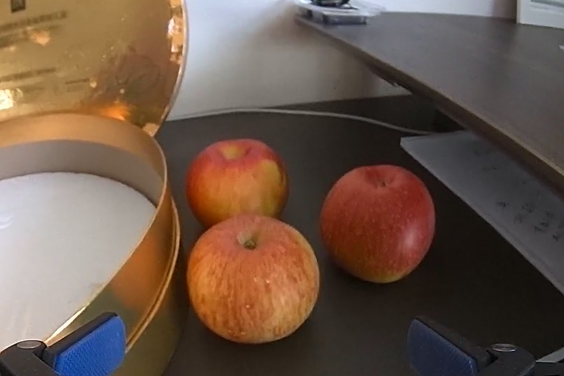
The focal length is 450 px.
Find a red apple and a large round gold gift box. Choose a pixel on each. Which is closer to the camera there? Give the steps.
Red apple: pixel (377, 217), depth ≈ 27.6 cm
Large round gold gift box: pixel (43, 47), depth ≈ 39.6 cm
Comparison: 27.6 < 39.6
Closer: red apple
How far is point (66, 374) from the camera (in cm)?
9.1
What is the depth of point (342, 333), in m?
0.27
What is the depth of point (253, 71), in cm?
56.7
